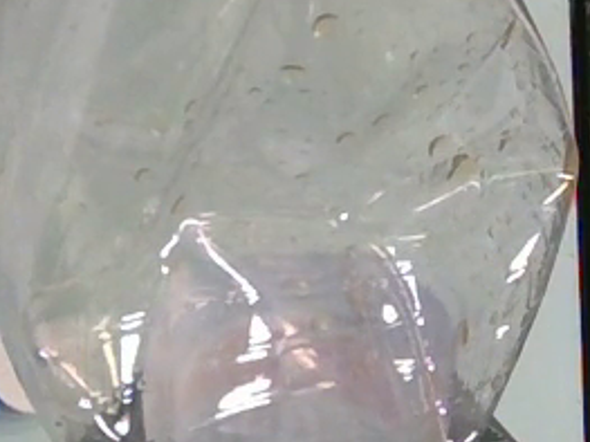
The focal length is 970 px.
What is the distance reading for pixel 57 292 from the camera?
0.082m

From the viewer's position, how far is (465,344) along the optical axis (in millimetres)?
94

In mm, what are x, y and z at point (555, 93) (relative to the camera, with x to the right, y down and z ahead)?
(103, -50, 380)

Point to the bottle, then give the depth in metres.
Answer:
[272, 137], 0.084 metres

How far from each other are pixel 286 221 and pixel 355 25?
0.059 feet

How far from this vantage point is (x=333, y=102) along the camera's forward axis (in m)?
0.085

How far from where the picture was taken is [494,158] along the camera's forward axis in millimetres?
96

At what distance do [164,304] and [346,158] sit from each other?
2.1cm

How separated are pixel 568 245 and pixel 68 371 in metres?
0.313

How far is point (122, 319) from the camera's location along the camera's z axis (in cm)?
8.1

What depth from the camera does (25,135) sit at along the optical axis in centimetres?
8.5

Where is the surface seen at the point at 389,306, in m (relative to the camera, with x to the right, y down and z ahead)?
(0.009, 0.008, 0.088)

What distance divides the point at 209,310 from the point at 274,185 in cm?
1.2

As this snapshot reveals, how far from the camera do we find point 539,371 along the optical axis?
0.360 meters

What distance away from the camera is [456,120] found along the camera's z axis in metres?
0.093
